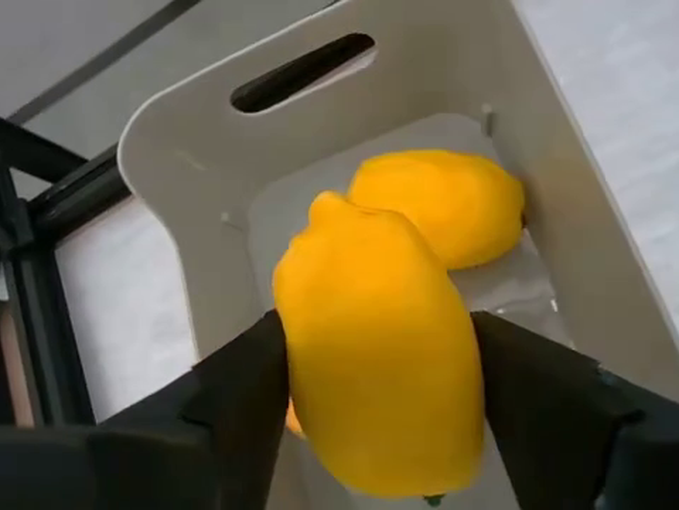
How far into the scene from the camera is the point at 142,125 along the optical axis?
16.7cm

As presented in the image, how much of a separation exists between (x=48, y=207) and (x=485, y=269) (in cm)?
24.2

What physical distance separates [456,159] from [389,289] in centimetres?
9.7

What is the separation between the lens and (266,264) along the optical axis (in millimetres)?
229

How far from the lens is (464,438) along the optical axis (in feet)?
0.288

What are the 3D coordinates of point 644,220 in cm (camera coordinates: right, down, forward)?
(12.3, -1.4, 18.4)

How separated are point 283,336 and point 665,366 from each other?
0.302 ft

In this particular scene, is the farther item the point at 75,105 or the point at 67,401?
the point at 75,105

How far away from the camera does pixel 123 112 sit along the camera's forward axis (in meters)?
1.352

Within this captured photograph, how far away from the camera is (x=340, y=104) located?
0.196 metres

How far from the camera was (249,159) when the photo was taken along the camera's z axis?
8.38 inches

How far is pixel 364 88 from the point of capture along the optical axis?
7.47 inches

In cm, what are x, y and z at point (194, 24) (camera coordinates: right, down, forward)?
(-43.2, -68.5, 136.2)

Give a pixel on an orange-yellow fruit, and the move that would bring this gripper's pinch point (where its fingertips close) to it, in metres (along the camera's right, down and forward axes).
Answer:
[375, 361], offset (-0.003, 0.000, -0.022)

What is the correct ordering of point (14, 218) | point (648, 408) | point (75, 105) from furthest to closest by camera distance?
point (75, 105) > point (14, 218) > point (648, 408)

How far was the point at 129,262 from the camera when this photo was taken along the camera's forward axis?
10.14 inches

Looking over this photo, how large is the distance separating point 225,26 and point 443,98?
4.338 ft

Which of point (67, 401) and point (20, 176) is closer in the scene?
point (67, 401)
